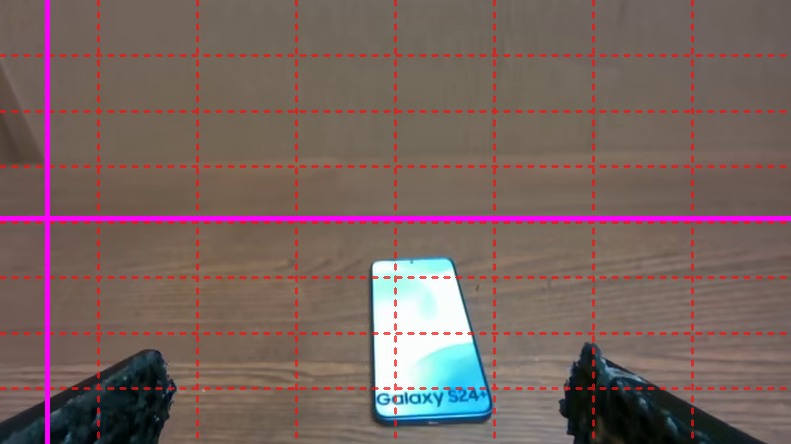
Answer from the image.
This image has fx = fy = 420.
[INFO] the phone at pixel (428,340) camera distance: 30.5 centimetres
